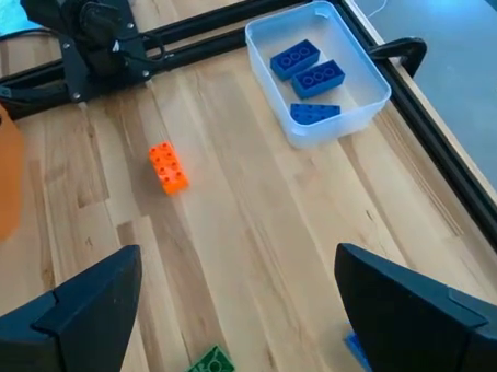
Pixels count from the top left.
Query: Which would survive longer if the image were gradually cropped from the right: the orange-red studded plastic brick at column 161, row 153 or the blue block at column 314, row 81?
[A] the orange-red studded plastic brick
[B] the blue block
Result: [A]
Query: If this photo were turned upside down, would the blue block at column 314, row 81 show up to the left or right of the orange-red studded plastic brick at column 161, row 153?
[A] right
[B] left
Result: [B]
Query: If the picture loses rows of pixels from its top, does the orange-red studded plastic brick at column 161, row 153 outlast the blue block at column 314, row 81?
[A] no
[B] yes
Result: [B]
